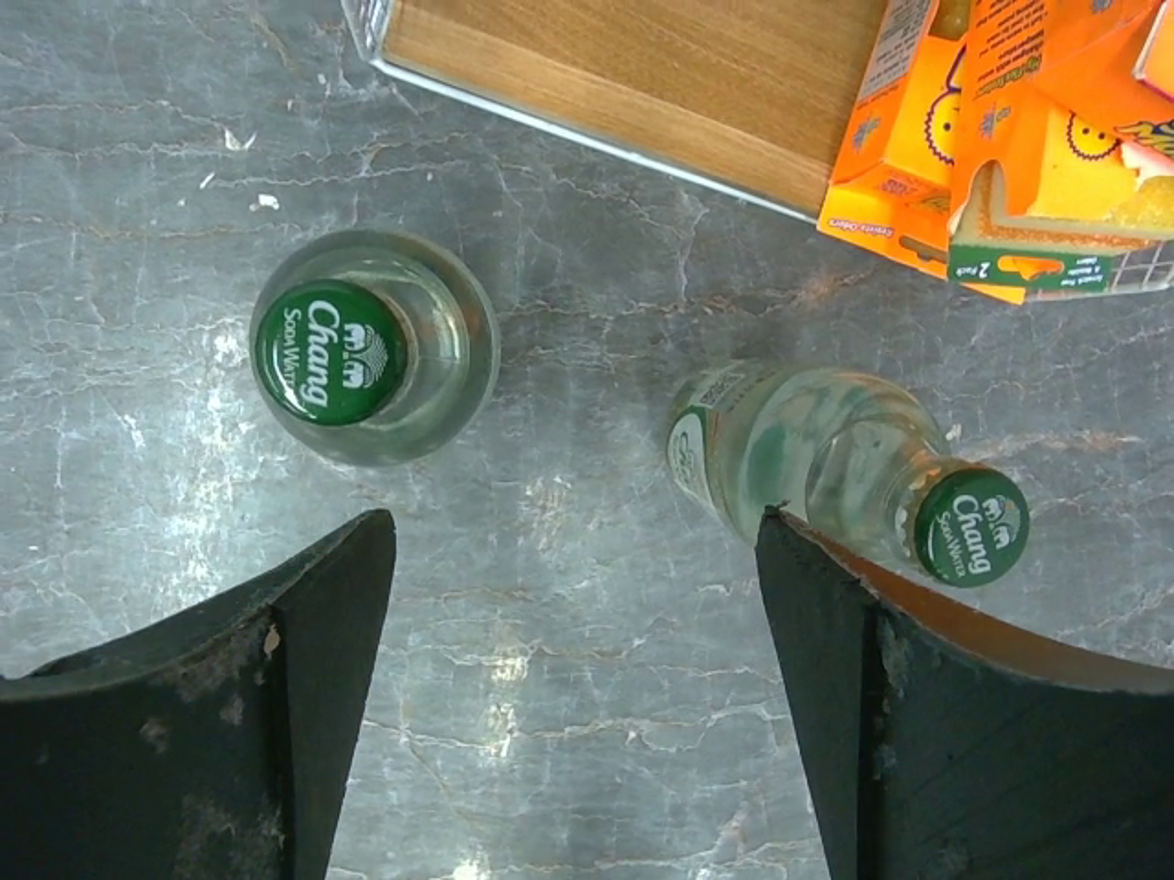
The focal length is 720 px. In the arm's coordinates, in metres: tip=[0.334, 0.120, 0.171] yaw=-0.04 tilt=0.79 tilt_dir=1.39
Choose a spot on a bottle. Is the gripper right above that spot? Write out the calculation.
Bottle: at (830, 444)
Spot straight below the gripper: (525, 446)
Offset right in the picture: about 0.073 m
Offset up in the picture: about 0.013 m
Picture right, in the arm's axes = (cos(yaw), sin(yaw)) = (cos(-0.04), sin(-0.04)) = (0.999, -0.040)
Picture up, in the arm's axes = (-sin(yaw), cos(yaw)) = (0.040, 0.999)
Move = offset right * picture right + offset up * picture up = 0.073 * (0.999, -0.040) + 0.013 * (0.040, 0.999) = (0.073, 0.010) m
Target = tip + move = (0.334, 0.120) + (0.073, 0.010) = (0.407, 0.130) m
Length of the move = sqrt(0.073^2 + 0.010^2) = 0.074 m
Lined up (within 0.02 m)? 0.074 >= 0.02, so no
